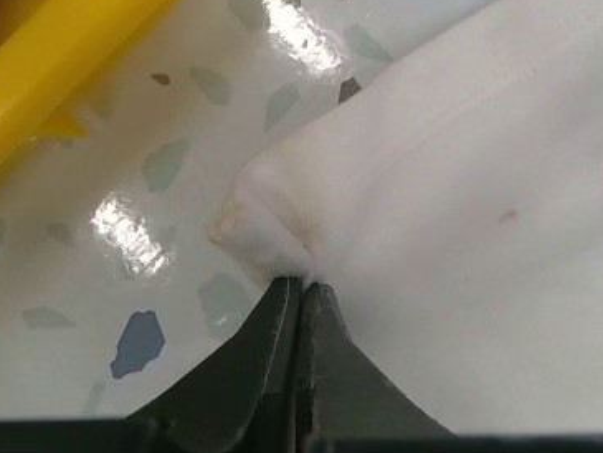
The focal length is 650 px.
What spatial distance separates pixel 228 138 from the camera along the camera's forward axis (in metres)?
0.180

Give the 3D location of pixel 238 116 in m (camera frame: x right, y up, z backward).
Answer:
(-0.017, 0.031, -0.179)

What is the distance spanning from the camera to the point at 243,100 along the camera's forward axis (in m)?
0.178

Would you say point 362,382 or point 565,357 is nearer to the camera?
point 362,382

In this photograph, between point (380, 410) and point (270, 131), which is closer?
point (380, 410)

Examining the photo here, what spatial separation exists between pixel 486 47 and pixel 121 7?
0.099m

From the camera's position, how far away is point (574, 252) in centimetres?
17.6

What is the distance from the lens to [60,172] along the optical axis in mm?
184

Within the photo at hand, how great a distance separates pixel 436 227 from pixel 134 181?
85 mm

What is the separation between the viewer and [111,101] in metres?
0.181

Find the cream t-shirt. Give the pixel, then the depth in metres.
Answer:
(593, 154), 0.171 metres

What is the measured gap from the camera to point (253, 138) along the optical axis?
0.587ft

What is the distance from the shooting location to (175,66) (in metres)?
0.178

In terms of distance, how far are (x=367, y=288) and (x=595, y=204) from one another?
0.221ft

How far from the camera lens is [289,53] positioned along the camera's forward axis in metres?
0.176

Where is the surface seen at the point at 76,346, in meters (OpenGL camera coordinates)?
(-0.064, -0.034, -0.189)

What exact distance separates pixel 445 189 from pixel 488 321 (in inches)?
1.56
